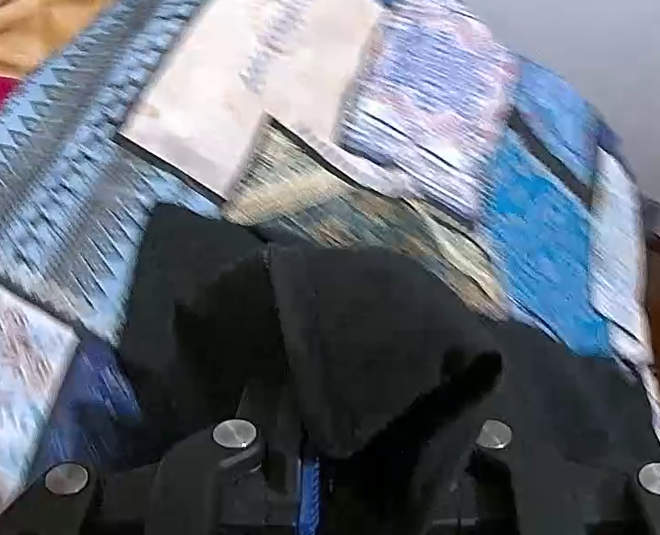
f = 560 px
> How much greater is the camera distance to point 550,149 than to point 151,125?
I'd say 274 mm.
> Is point 640,489 more distant from the camera than 100 mm? Reply YES or NO.
NO.
> Of point 68,22 and point 629,280, which is a longer way from the camera?
That's point 629,280.
> Which of point 126,38 or point 483,81 is the shorter distance from the camera?
Point 126,38.
